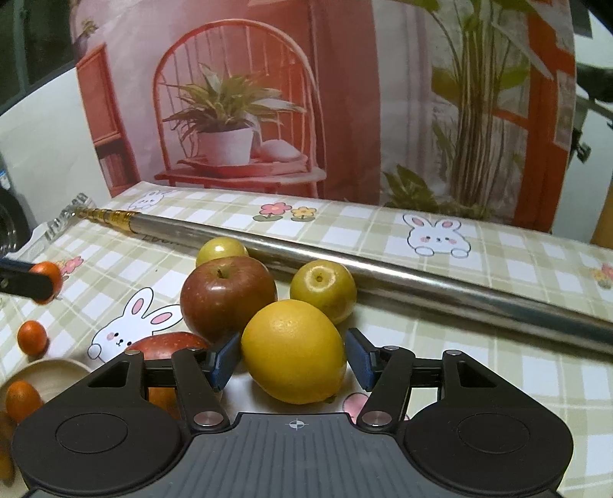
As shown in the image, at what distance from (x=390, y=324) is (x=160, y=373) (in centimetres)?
16.4

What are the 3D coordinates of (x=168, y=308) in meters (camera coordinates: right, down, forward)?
(-0.113, 0.037, 0.239)

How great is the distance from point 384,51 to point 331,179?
0.923 feet

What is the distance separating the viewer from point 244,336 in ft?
0.45

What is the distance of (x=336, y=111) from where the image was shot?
46.8 centimetres

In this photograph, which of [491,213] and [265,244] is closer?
[265,244]

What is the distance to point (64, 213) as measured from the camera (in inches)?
19.13

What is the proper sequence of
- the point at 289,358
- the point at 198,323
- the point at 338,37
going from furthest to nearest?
the point at 338,37 > the point at 198,323 > the point at 289,358

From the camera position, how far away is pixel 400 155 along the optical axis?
1.566ft

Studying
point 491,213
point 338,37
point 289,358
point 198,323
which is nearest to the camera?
point 289,358

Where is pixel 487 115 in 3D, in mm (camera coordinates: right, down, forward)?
(332, -262, 356)

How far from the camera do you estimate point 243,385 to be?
17.5 centimetres

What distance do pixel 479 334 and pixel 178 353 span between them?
198 mm

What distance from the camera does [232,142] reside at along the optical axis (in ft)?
1.89

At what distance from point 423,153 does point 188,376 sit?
523 mm

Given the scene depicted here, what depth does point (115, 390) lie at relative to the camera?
6.0 centimetres

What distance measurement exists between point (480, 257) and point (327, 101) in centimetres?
38.5

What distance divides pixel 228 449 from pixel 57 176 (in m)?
1.54

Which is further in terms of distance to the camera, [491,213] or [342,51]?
[491,213]

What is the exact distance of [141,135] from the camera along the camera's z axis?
0.63 metres

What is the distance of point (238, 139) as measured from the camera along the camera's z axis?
567mm

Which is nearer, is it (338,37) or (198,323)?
(198,323)

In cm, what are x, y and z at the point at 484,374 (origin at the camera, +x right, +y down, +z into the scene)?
(5.7, 3.2, 6.8)
